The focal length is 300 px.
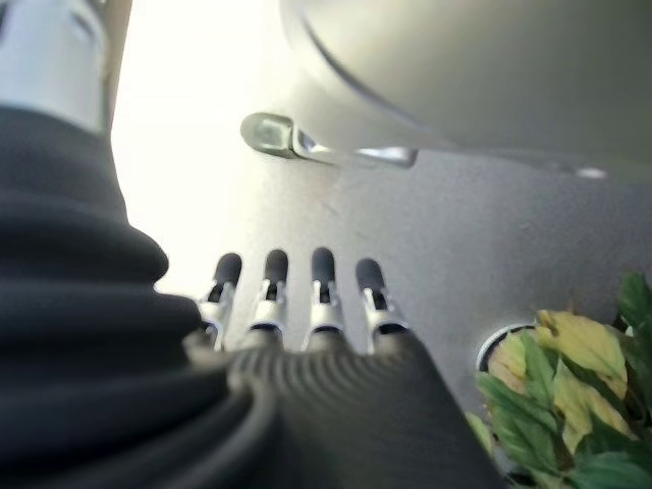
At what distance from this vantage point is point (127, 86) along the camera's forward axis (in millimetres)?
458

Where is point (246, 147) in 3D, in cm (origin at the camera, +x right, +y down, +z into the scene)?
(-8.4, -16.5, 50.8)

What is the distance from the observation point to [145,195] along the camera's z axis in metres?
0.51

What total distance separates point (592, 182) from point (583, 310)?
0.26 metres

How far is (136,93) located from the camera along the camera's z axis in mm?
463

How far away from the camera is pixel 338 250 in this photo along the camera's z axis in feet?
1.84

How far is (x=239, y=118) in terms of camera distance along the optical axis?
497 millimetres

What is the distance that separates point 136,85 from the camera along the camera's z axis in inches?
18.12

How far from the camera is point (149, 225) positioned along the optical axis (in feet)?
1.71

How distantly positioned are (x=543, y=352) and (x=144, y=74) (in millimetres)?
715

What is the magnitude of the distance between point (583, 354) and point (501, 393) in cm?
11.7

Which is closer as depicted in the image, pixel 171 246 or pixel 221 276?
pixel 221 276

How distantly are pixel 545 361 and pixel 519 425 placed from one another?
3.87 inches

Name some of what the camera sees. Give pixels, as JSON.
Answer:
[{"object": "leafy plant", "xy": [569, 406]}]

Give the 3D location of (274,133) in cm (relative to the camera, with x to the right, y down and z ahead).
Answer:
(-3.4, -17.2, 46.7)

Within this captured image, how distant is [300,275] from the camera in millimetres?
571
